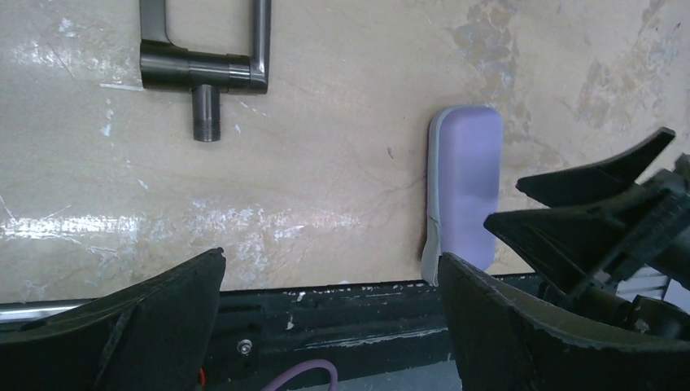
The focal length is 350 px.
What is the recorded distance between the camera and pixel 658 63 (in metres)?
0.51

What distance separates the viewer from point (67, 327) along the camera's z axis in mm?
67

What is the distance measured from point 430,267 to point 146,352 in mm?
328

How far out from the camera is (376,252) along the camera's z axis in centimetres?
37.1

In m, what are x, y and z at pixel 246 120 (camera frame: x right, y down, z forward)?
(-0.084, -0.063, 0.283)

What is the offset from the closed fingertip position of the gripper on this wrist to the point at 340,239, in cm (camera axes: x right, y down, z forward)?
(-0.2, 1.7, 20.1)

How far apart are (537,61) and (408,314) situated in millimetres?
332

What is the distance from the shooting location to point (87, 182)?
0.809 ft

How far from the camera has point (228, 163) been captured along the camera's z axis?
285 millimetres

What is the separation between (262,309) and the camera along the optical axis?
0.33m

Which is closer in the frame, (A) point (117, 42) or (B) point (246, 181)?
(A) point (117, 42)

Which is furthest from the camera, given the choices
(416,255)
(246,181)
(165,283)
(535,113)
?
(535,113)

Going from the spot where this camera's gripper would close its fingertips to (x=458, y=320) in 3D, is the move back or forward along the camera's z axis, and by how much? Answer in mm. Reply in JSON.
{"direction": "back", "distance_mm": 30}

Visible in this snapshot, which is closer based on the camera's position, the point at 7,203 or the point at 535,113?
the point at 7,203

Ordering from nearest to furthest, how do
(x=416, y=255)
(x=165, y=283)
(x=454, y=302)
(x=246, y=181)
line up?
1. (x=165, y=283)
2. (x=454, y=302)
3. (x=246, y=181)
4. (x=416, y=255)

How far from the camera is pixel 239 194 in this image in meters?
0.29

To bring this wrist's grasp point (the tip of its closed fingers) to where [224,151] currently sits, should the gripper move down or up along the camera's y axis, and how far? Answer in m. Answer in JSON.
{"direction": "up", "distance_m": 0.062}

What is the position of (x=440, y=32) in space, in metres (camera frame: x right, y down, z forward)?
(0.088, -0.163, 0.340)

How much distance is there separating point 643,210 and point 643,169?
106mm

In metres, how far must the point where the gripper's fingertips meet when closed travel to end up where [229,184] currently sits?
0.17

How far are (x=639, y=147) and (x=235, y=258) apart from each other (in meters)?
0.35

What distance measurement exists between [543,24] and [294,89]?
30.5 cm

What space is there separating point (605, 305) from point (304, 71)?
528 millimetres

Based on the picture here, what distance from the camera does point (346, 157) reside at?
1.081ft

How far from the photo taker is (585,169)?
30.6cm

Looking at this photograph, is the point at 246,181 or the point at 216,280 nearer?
the point at 216,280

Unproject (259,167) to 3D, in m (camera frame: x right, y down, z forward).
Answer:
(-0.077, -0.026, 0.297)
